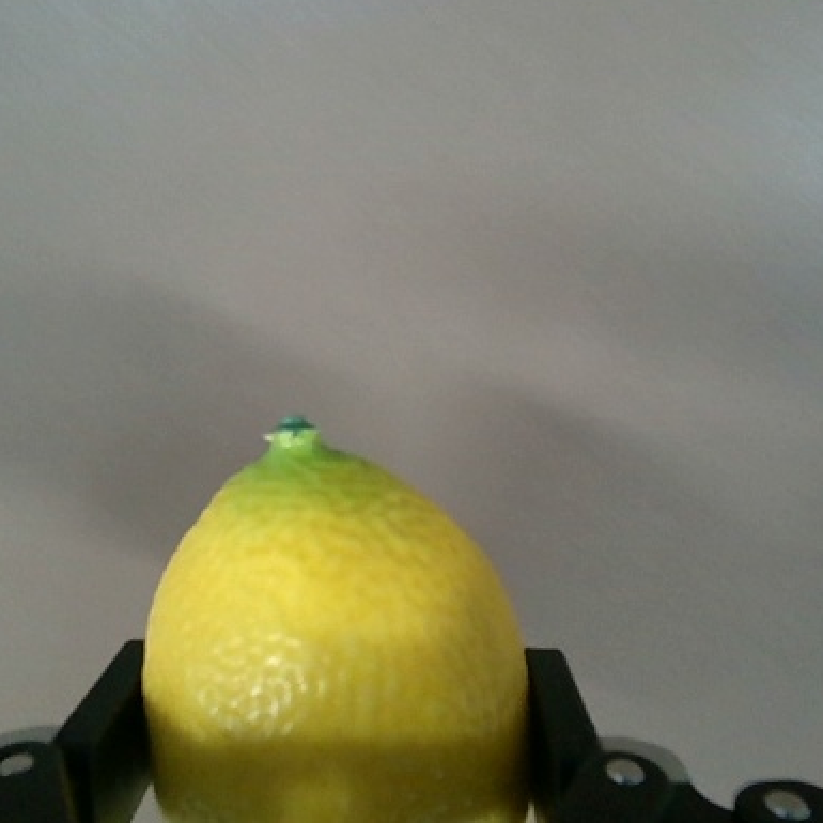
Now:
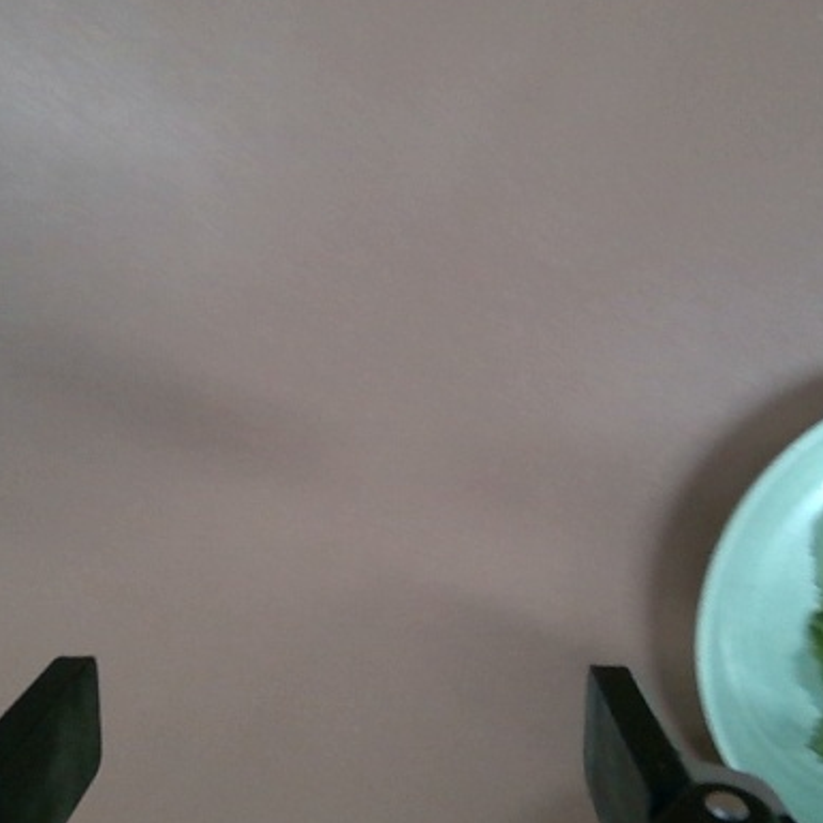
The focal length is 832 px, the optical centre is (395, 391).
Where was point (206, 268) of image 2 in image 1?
[662, 12]
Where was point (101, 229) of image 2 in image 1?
out of view
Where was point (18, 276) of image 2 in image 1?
[373, 70]
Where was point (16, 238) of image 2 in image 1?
[363, 8]
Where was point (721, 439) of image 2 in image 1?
out of view
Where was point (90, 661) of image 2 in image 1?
on the gripper
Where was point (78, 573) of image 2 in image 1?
[494, 478]
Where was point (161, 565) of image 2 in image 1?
[607, 455]
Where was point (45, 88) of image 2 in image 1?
out of view
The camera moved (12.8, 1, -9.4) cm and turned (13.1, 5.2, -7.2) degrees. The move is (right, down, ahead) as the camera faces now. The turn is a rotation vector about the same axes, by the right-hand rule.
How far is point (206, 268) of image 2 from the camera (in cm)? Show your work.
Same point in image 1: (662, 12)
Lens distortion: small
Corrected for the turn = (662, 12) rotated by (-13.1, -5.2, 7.2) degrees = (596, 257)
Shift in x = 596 - 206 = 390 px
Pixels from centre = 596 - 395 = 201 px
Depth = (focal length × move right - pixels from centre × move ahead) / shift = (832 × 12.8 - 201 × (-9.4)) / 390 = (10649.6 - (-1889.4)) / 390 = 12539 / 390 = 32.2 cm
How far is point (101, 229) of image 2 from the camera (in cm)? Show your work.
Same point in image 1: out of view, so can't triangulate
Depth ≈ 31.8 cm
